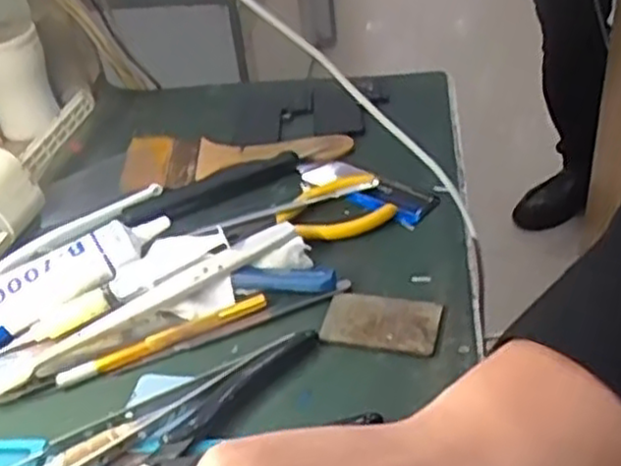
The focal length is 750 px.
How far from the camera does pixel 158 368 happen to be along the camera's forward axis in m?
0.390

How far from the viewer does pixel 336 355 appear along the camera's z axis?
385mm

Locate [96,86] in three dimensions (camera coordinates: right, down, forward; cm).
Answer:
(-18.2, -12.5, 63.9)

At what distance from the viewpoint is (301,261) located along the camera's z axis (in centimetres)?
43.5

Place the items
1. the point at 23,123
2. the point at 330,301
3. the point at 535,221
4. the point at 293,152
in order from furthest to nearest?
1. the point at 535,221
2. the point at 23,123
3. the point at 293,152
4. the point at 330,301

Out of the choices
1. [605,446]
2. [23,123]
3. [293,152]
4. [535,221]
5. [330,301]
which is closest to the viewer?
[605,446]

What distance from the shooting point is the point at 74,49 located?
2.031 ft

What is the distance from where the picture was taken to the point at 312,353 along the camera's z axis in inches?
15.24

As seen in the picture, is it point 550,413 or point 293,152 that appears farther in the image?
point 293,152

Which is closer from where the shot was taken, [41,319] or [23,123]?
[41,319]

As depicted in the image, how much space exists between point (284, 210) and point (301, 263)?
47mm

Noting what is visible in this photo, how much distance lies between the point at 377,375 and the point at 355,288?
68mm

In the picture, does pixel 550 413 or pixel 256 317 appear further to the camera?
pixel 256 317

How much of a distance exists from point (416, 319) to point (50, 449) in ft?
0.625

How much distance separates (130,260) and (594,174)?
1.546 meters

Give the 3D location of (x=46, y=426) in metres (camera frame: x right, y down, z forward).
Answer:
(-0.132, 0.097, 0.376)

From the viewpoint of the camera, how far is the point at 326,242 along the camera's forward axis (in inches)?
17.70

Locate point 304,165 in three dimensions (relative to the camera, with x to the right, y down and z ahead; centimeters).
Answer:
(-0.5, -4.8, 53.1)

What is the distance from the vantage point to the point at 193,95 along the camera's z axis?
0.640 m

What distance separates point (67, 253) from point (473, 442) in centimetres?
29.8

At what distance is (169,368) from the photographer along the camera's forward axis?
1.279 feet

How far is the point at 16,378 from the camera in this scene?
381 mm

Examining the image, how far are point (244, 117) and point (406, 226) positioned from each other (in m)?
0.179
